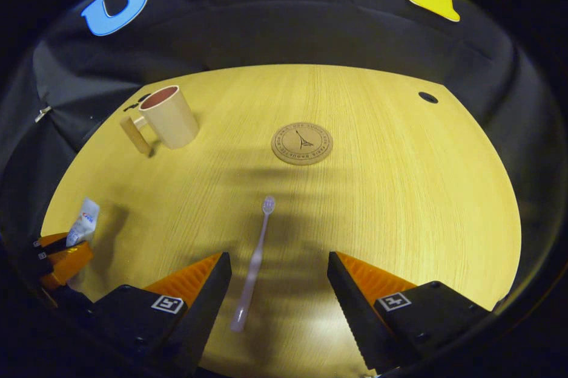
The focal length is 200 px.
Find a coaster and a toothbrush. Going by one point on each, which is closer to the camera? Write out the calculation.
Coaster: pixel (303, 138), depth ≈ 29.4 cm
Toothbrush: pixel (267, 206), depth ≈ 23.7 cm
Comparison: 23.7 < 29.4
Answer: toothbrush
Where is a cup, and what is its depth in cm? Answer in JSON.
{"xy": [165, 111], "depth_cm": 25.7}
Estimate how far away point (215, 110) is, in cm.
37.9
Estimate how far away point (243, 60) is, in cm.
47.0
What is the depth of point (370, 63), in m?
0.391
